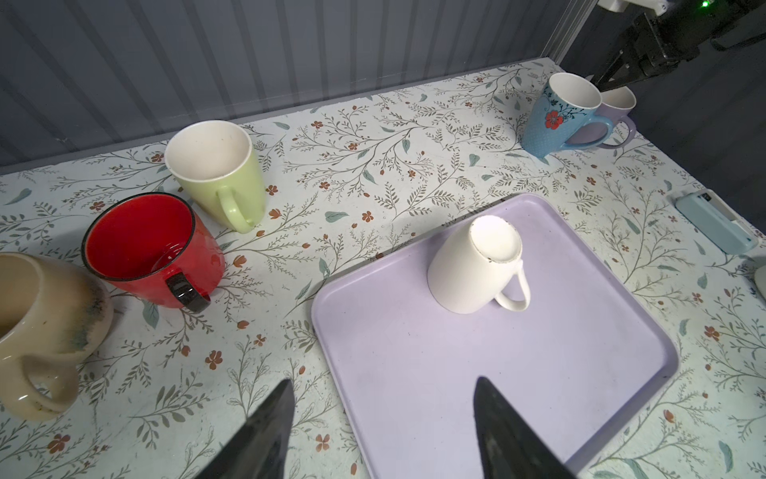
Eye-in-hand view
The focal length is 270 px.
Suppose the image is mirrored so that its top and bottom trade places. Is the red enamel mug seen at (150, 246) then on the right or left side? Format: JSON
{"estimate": "left"}
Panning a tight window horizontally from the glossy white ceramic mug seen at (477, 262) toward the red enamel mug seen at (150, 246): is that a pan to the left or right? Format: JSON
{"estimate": "left"}
